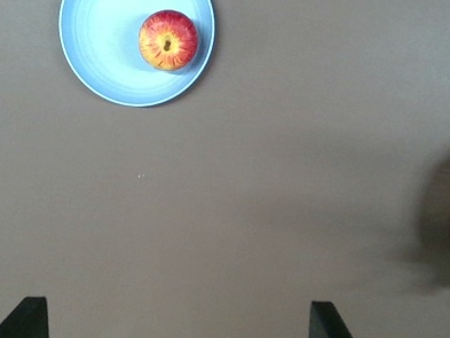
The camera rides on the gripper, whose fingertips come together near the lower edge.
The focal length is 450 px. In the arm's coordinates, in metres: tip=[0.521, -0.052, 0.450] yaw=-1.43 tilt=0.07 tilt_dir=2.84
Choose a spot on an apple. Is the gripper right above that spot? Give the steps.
Apple: pixel (170, 36)
Spot straight below the gripper: (210, 153)
Error right in the picture ≈ -0.043 m
Error up in the picture ≈ 0.150 m
Picture right, in the arm's axes = (cos(yaw), sin(yaw)) = (cos(-1.43), sin(-1.43)) = (0.140, -0.990)
Picture up, in the arm's axes = (-sin(yaw), cos(yaw)) = (0.990, 0.140)
Move = error right * picture right + error up * picture up = -0.043 * (0.140, -0.990) + 0.150 * (0.990, 0.140) = (0.142, 0.064) m
New position = tip + move = (0.521, -0.052) + (0.142, 0.064) = (0.663, 0.012) m
Distance to move = sqrt(0.142^2 + 0.064^2) = 0.156 m
Lined up (within 0.02 m)? 0.156 >= 0.02, so no
